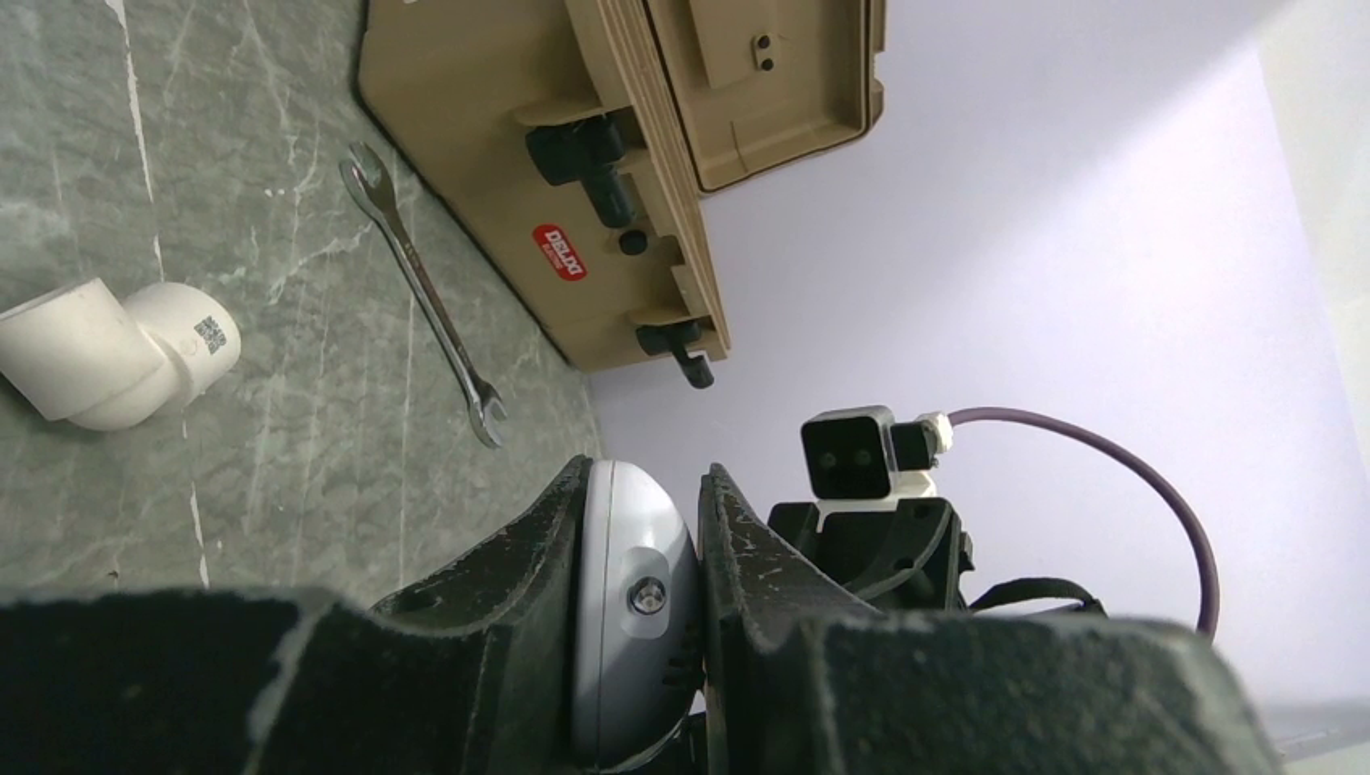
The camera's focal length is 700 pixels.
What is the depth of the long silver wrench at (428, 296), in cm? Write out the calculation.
Physical size: about 20.6 cm
Opposite edges: (349, 145), (492, 417)
Apparent size = sqrt((492 - 349)^2 + (417 - 145)^2) = 307 px
Depth = focal length * physical size / apparent size = 700 * 20.6 / 307 = 47.0 cm
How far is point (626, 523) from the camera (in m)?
0.110
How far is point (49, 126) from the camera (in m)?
0.237
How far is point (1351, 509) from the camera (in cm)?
79.2
